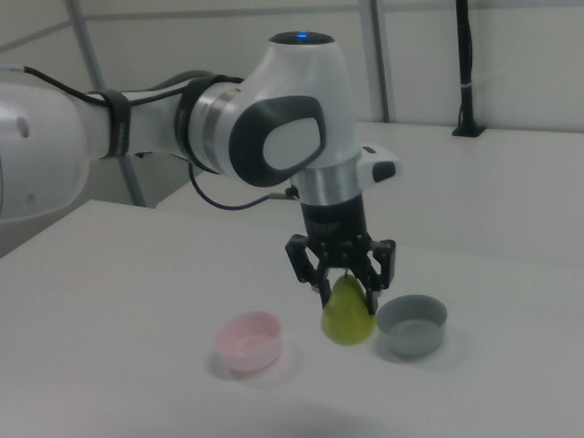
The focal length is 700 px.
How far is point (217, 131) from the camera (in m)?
0.684
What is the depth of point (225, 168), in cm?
70.1
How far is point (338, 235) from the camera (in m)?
0.821
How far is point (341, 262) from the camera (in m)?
0.873
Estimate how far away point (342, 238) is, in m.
0.824
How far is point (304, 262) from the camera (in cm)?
90.2
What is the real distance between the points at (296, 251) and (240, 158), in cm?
22.4
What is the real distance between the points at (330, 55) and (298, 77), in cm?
4.2
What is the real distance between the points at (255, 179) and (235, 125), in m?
0.058
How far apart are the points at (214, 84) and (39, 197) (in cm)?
24.8
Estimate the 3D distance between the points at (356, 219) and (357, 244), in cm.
3.8
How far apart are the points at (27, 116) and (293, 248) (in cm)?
40.1
